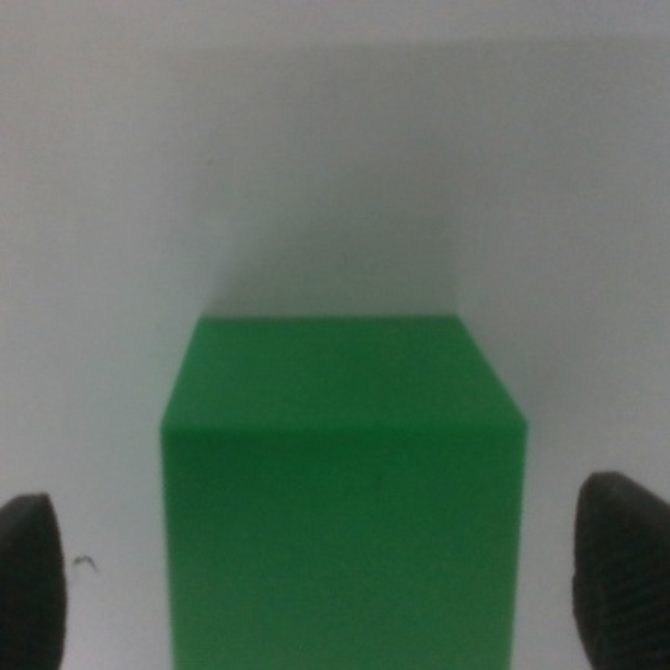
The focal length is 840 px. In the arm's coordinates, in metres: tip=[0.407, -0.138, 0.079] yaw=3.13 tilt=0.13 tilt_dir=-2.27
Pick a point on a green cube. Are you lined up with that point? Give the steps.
Green cube: pixel (343, 488)
Where the gripper would land: (325, 554)
Error right in the image: about 0.003 m
Error up in the image: about 0.010 m
Image right, in the arm's axes = (cos(yaw), sin(yaw)) = (cos(3.13), sin(3.13)) = (-1.000, 0.012)
Image up, in the arm's axes = (-sin(yaw), cos(yaw)) = (-0.012, -1.000)
Move = error right * image right + error up * image up = 0.003 * (-1.000, 0.012) + 0.010 * (-0.012, -1.000) = (-0.003, -0.010) m
New position = tip + move = (0.407, -0.138) + (-0.003, -0.010) = (0.404, -0.148) m
Length of the move = sqrt((-0.003)^2 + (-0.010)^2) = 0.010 m
Lined up (within 0.02 m)? 0.010 < 0.02, so yes
